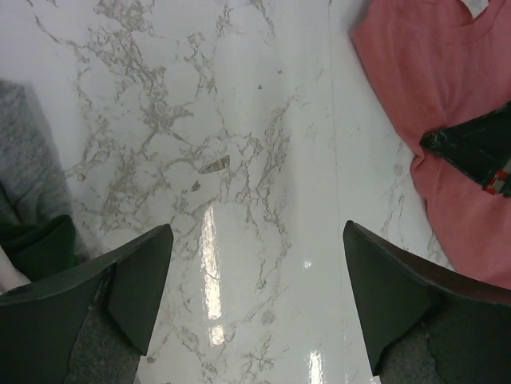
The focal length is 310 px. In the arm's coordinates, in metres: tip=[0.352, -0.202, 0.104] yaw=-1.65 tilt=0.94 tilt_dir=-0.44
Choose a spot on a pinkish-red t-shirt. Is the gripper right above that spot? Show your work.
Pinkish-red t-shirt: pixel (435, 72)
Spot straight below the gripper: (203, 216)
Error right in the picture ≈ 0.247 m
Error up in the picture ≈ 0.141 m
Picture right, in the arm's axes = (cos(yaw), sin(yaw)) = (cos(-1.65), sin(-1.65)) = (-0.079, -0.997)
Picture up, in the arm's axes = (-sin(yaw), cos(yaw)) = (0.997, -0.079)
Move = error right × picture right + error up × picture up = 0.247 × (-0.079, -0.997) + 0.141 × (0.997, -0.079) = (0.121, -0.257) m
Goal = tip + move = (0.352, -0.202) + (0.121, -0.257) = (0.473, -0.459) m
Distance to move = √(0.121² + (-0.257)²) = 0.284 m
Lined up (within 0.02 m)? 0.284 ≥ 0.02, so no
